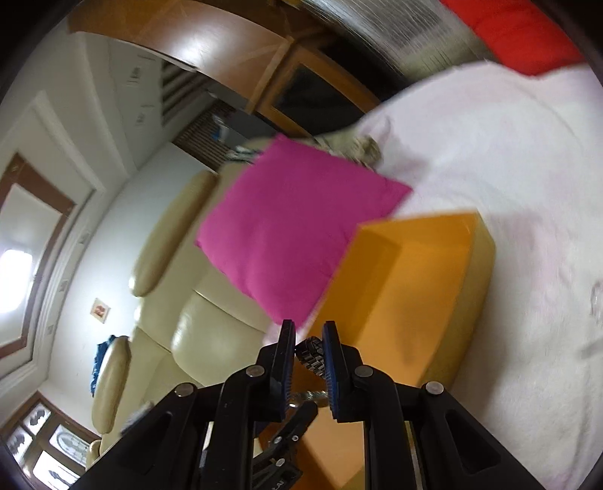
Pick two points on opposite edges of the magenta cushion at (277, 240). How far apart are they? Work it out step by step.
Physical span ~ 35.6 cm
Endpoints: (238, 289), (345, 159)
Apparent span = sqrt((345 - 238)**2 + (289 - 159)**2) = 168 px
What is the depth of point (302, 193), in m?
0.437
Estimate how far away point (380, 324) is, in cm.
28.8
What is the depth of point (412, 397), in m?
0.063
